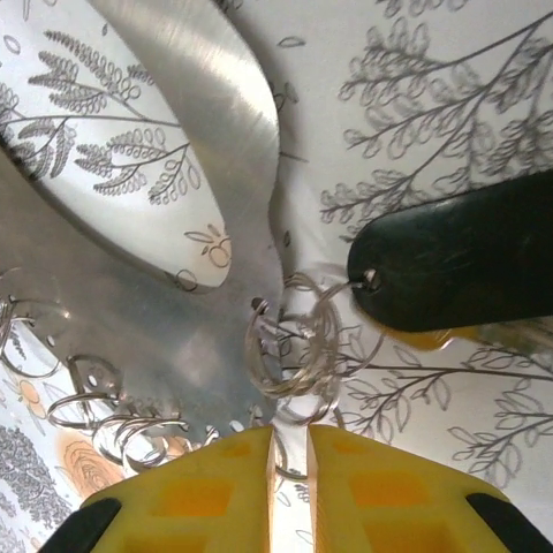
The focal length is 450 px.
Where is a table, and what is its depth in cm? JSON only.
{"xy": [466, 103], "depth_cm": 6.7}
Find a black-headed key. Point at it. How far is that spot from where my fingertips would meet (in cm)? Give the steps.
Where the fingertips would meet: pixel (291, 447), depth ≈ 9.3 cm
Black-headed key: pixel (513, 258), depth ≈ 7.1 cm
Ahead = object depth - fingertip depth = 7.1 - 9.3 = -2.2 cm
Right of the fingertips ≈ 3.5 cm
Down from the fingertips ≈ -3.8 cm
Straight-line distance = √(ahead² + right² + down²) = √((-2.2)² + 3.5² + (-3.8)²) = 5.6 cm
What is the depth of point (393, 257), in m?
0.08
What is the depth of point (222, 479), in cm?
7.0
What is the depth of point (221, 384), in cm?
11.5
